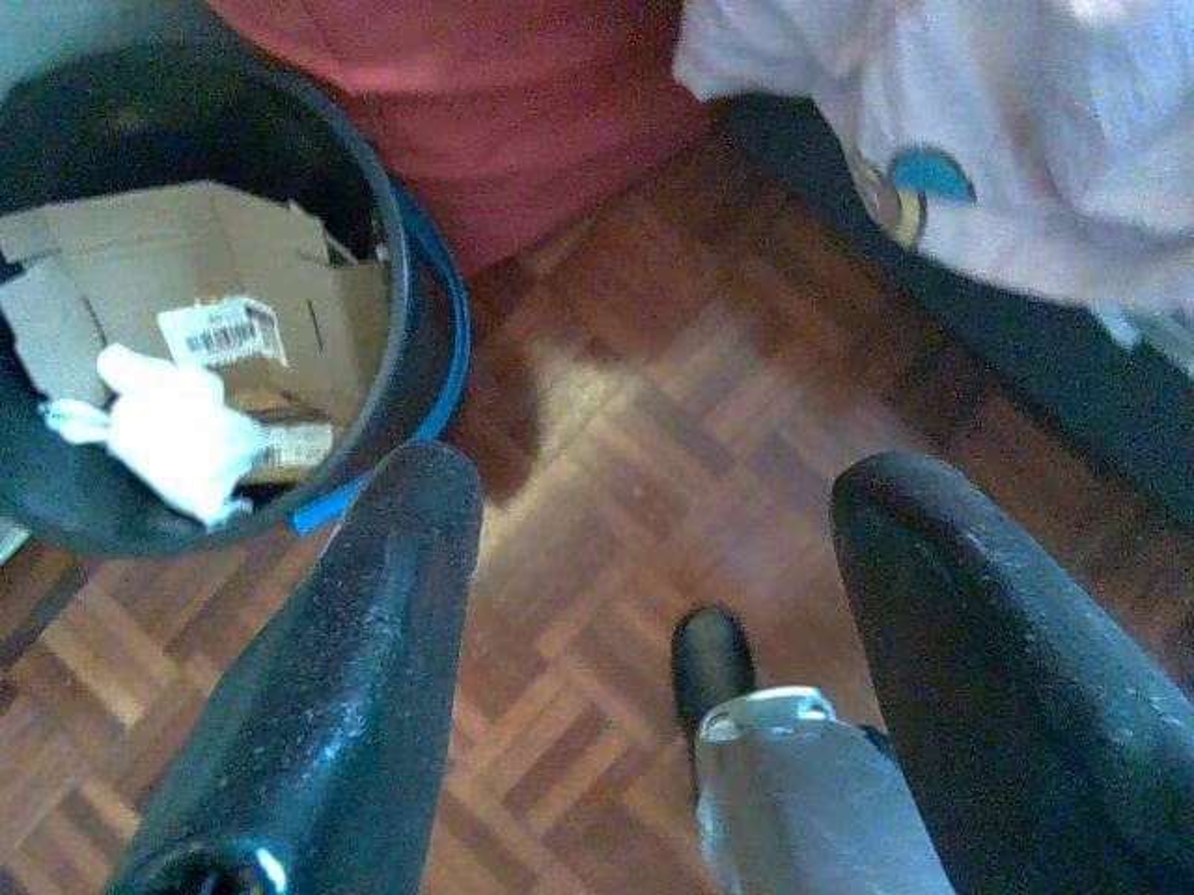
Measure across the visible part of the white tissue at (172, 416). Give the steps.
Real size ~ 8.4 cm
Endpoints: (136, 475), (203, 369)
Size in the image = sqrt((203 - 136)**2 + (475 - 369)**2) = 125 px
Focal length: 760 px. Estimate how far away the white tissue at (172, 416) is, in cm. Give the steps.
Depth = focal length * real size / size in the image = 760 * 8.4 / 125 = 51.1 cm
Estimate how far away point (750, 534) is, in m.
0.667
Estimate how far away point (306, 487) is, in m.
0.405
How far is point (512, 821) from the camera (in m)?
0.662
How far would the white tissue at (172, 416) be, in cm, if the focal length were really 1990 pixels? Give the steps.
Depth = focal length * real size / size in the image = 1990 * 8.4 / 125 = 133.7 cm
